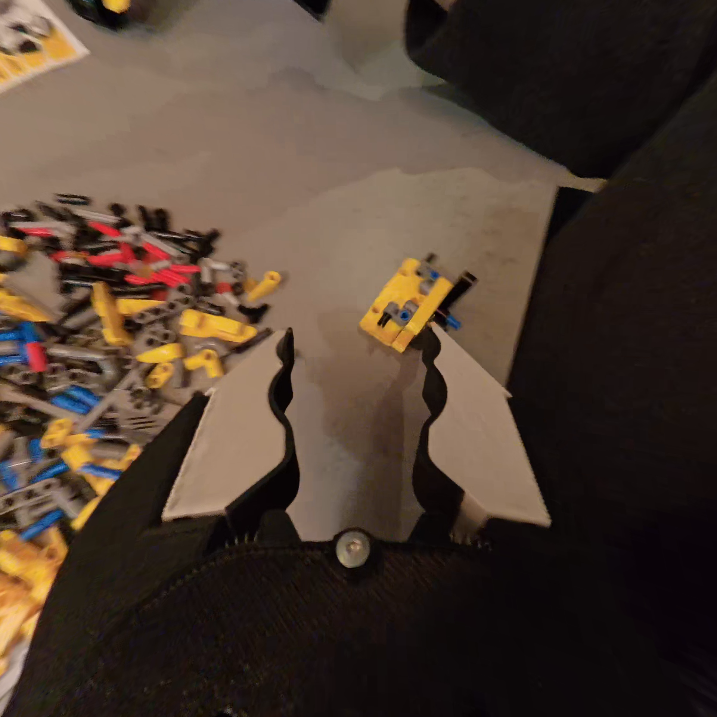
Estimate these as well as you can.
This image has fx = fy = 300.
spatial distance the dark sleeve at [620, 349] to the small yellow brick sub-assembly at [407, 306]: 108mm
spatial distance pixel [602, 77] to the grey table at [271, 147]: 213mm
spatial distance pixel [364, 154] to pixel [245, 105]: 90mm
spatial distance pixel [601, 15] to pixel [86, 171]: 313mm
